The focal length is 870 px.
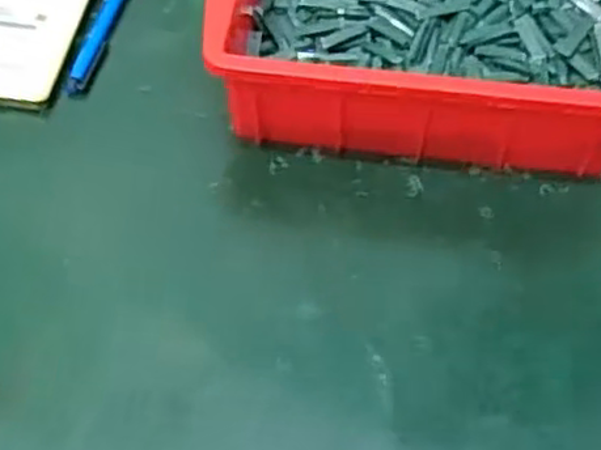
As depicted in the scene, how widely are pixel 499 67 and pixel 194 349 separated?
24.5 cm

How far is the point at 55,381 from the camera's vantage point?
0.436 meters

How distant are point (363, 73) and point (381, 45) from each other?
0.051m

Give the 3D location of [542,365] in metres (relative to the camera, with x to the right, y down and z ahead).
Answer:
(0.124, 0.072, 0.445)

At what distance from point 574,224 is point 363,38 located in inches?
6.67

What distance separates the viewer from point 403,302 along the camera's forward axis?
0.458m

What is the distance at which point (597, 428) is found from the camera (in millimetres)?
425

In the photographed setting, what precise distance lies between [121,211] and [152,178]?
0.027 meters

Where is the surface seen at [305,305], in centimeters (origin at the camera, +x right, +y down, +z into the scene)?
(0.3, 4.2, 45.7)

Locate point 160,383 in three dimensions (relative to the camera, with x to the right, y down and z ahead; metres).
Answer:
(-0.068, 0.077, 0.434)

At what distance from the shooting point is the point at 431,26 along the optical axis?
0.530 meters

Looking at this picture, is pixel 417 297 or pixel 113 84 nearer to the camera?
pixel 417 297

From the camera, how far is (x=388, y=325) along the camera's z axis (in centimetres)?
45.1

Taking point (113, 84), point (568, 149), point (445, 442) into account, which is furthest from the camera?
point (113, 84)

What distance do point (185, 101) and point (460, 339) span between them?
0.219 metres

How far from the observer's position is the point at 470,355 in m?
0.443

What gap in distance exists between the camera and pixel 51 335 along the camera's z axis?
44.8 cm

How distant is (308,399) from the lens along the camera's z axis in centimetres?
43.1

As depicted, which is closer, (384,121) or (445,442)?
(445,442)

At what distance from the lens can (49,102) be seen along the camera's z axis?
53.2 cm

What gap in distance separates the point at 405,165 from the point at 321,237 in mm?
72

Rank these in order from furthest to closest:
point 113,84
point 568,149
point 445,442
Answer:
point 113,84
point 568,149
point 445,442
